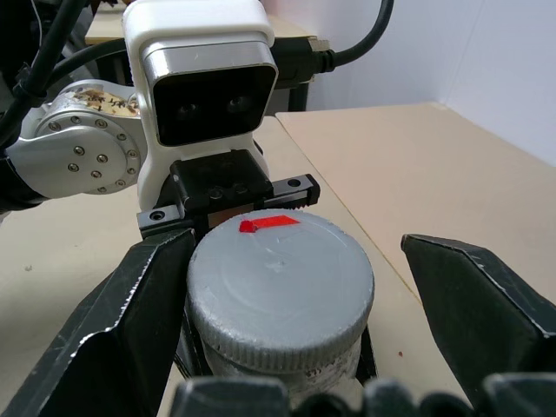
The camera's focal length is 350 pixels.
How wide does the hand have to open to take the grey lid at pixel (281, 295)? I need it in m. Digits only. 0.044
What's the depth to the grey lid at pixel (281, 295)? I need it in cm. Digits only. 8.0
